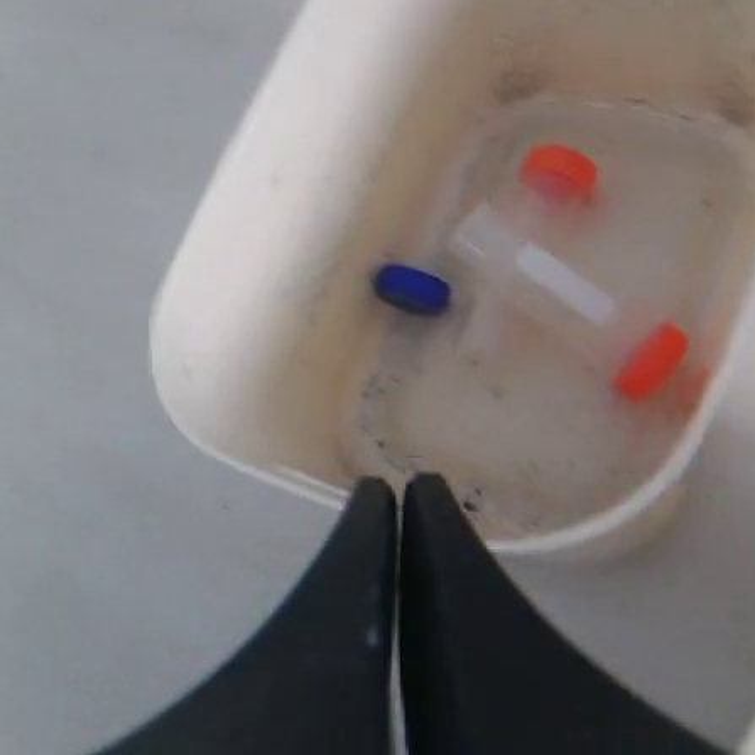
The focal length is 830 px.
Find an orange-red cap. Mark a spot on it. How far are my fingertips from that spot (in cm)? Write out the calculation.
Where the fingertips would meet: at (399, 536), depth ≈ 12.0 cm
Orange-red cap: at (654, 358), depth ≈ 33.9 cm
Forward = object depth − fingertip depth = 33.9 − 12.0 = 21.9 cm
Right of the fingertips ≈ 10.3 cm
Down from the fingertips ≈ -1.4 cm
Straight-line distance = √(forward² + right² + down²) = √(21.9² + 10.3² + (-1.4)²) = 24.2 cm
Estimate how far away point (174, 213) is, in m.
0.470
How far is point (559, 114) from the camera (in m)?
0.410
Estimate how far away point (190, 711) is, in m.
0.064
